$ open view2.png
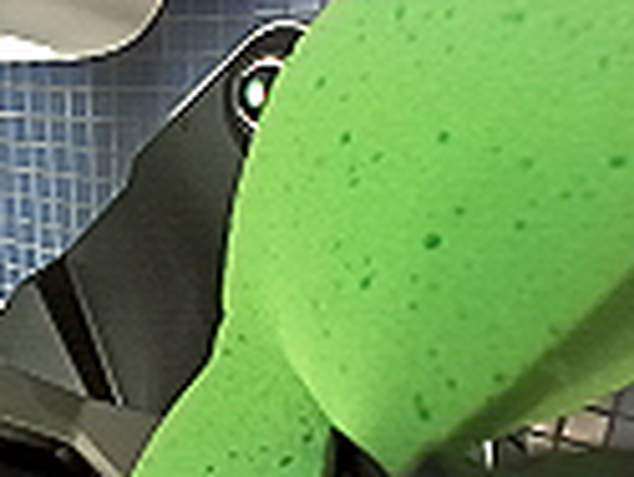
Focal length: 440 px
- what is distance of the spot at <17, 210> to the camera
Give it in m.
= 0.863
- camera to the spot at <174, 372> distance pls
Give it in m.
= 0.435
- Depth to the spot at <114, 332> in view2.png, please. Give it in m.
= 0.482
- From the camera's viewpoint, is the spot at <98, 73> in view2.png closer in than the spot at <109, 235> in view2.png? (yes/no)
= No.
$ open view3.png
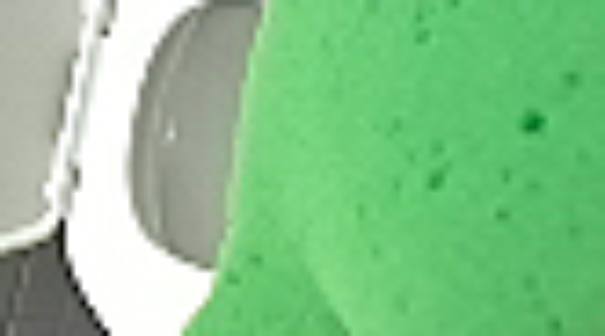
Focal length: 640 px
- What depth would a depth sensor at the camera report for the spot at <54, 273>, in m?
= 0.986
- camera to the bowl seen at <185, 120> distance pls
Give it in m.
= 0.653
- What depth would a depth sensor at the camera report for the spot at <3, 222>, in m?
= 0.617
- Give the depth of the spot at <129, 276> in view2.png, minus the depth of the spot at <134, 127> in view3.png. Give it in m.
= -0.139
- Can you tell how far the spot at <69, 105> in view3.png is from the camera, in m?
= 0.627
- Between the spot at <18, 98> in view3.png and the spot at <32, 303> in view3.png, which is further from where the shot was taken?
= spot at <32, 303> in view3.png
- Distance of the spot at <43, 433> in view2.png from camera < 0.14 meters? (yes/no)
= No.
